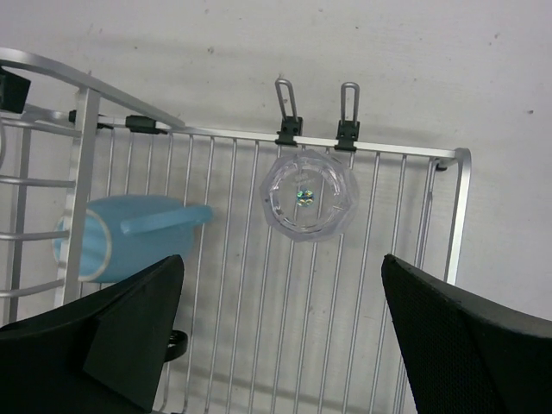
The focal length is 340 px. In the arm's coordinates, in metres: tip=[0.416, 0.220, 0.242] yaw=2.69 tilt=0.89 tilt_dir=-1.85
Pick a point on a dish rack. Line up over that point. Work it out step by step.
Dish rack: at (285, 319)
Where the gripper would land: (307, 237)
Gap right in the image ≈ -0.043 m
Gap up in the image ≈ -0.104 m
Image right, in the arm's axes = (cos(yaw), sin(yaw)) = (cos(2.69), sin(2.69)) = (-0.900, 0.436)
Image up, in the arm's axes = (-sin(yaw), cos(yaw)) = (-0.436, -0.900)
Move = gap right × image right + gap up × image up = -0.043 × (-0.900, 0.436) + (-0.104) × (-0.436, -0.900) = (0.084, 0.075) m
New position = tip + move = (0.416, 0.220) + (0.084, 0.075) = (0.500, 0.295) m
Length of the move = √(0.084² + 0.075²) = 0.113 m
Lined up to begin with (within 0.02 m)? 0.113 ≥ 0.02, so no
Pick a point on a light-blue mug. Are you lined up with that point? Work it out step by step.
Light-blue mug: at (133, 232)
Where the gripper would land: (307, 237)
Gap right in the image ≈ -0.137 m
Gap up in the image ≈ 0.001 m
Image right, in the arm's axes = (cos(yaw), sin(yaw)) = (cos(2.69), sin(2.69)) = (-0.900, 0.436)
Image up, in the arm's axes = (-sin(yaw), cos(yaw)) = (-0.436, -0.900)
Move = gap right × image right + gap up × image up = -0.137 × (-0.900, 0.436) + 0.001 × (-0.436, -0.900) = (0.123, -0.061) m
New position = tip + move = (0.416, 0.220) + (0.123, -0.061) = (0.539, 0.159) m
Length of the move = √(0.123² + (-0.061)²) = 0.137 m
Lined up (within 0.02 m)? 0.137 ≥ 0.02, so no
